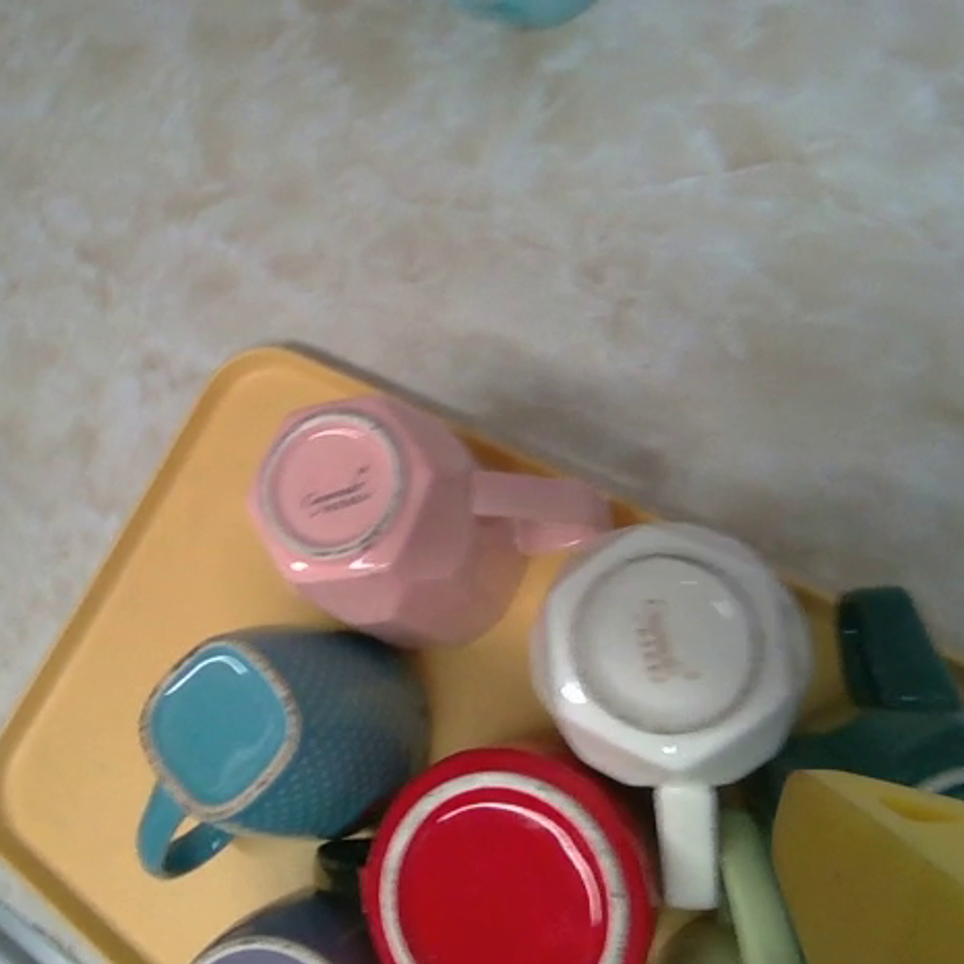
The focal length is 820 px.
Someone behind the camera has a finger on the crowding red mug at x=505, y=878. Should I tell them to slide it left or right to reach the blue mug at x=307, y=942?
left

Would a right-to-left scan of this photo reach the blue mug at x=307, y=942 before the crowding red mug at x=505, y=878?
no

